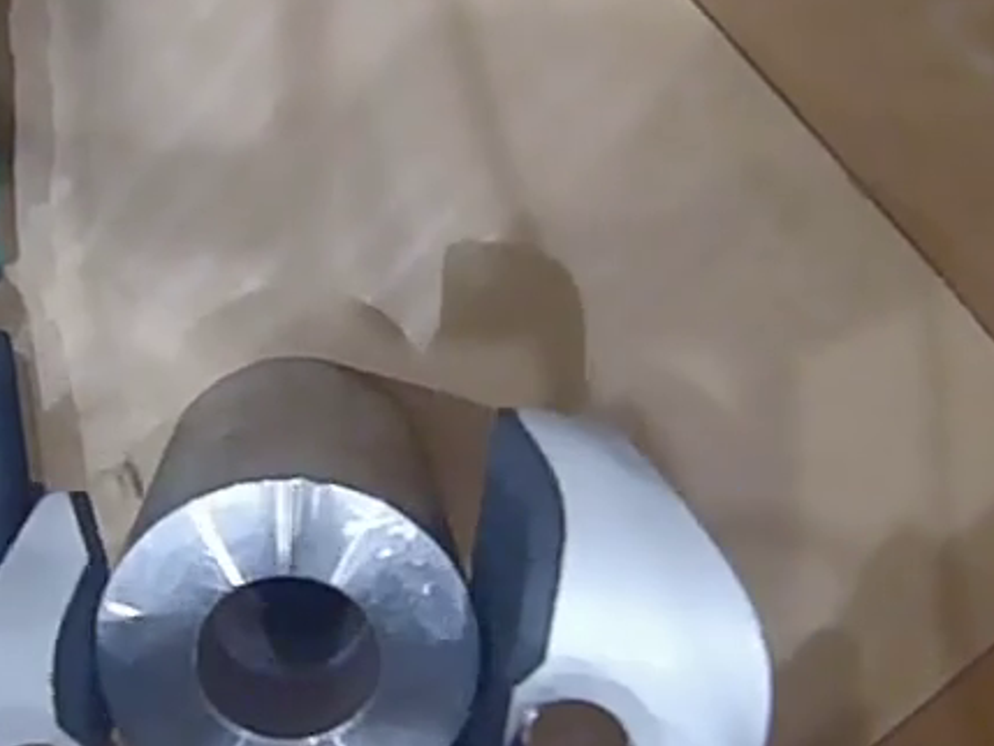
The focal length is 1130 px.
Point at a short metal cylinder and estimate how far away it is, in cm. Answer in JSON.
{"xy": [288, 635], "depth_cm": 11.6}
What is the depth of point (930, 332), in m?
0.154
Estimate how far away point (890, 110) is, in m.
0.121
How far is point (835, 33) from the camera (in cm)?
11.6
